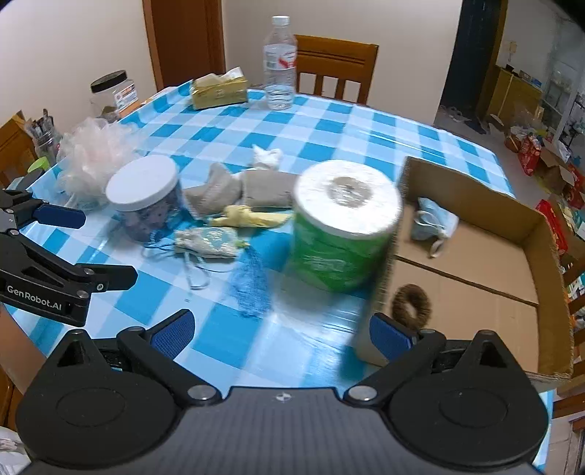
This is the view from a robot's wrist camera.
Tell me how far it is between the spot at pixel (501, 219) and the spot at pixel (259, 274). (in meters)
The distance is about 0.35 meters.

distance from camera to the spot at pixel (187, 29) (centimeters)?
Roughly 146 centimeters from the viewpoint.

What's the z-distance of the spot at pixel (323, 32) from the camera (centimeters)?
145 centimeters from the camera.

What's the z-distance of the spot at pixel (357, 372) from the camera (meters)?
About 0.23 meters.

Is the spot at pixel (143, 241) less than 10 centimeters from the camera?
No

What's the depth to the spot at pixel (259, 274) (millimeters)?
Roughly 286 millimeters from the viewpoint.

